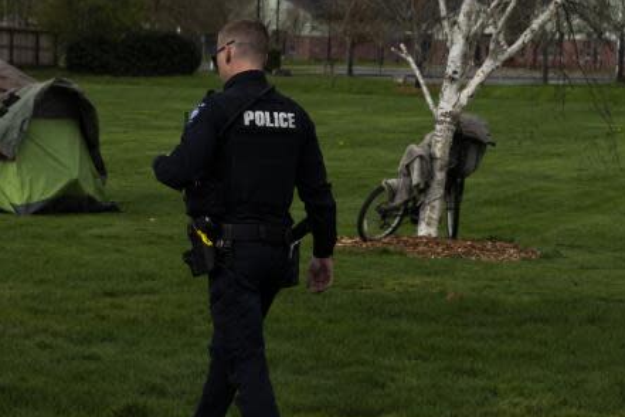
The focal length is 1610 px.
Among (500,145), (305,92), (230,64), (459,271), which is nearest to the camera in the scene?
(230,64)

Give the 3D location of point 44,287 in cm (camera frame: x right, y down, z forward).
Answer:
(-209, 61, 1245)

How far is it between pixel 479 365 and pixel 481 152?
7231 mm

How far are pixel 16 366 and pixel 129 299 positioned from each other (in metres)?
2.82

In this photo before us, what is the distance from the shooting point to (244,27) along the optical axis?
21.7 feet

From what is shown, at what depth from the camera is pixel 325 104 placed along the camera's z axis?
48.0 meters

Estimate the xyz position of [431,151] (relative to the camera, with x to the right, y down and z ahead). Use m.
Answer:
(1.24, -0.60, 16.94)

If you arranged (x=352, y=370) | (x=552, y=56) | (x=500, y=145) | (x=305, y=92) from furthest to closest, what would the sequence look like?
(x=305, y=92)
(x=500, y=145)
(x=552, y=56)
(x=352, y=370)

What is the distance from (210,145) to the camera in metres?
6.41

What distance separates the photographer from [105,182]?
20.4 meters

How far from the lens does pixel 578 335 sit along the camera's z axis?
11.2 metres

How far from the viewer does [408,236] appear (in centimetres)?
1746

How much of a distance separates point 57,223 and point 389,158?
1336 cm

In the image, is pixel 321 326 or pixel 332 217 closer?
pixel 332 217

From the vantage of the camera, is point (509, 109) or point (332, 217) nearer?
point (332, 217)

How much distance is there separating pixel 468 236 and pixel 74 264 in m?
6.62

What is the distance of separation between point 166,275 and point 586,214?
10493mm

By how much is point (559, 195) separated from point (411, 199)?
818 cm

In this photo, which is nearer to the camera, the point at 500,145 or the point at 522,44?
the point at 522,44

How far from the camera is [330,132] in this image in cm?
3623

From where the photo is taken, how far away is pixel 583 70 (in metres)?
16.4

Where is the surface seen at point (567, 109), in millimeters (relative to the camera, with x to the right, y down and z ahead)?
(7171, -2770, 45756)

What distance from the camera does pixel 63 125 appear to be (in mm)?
19205
